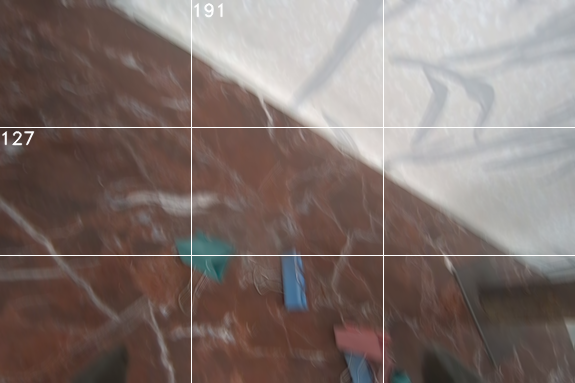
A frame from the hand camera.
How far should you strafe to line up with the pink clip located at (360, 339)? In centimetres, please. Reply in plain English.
Roughly 8.8 centimeters to the right for the pink clip located at (360, 339).
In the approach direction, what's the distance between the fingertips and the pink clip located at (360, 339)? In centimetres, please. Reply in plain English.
It's 14.5 centimeters.
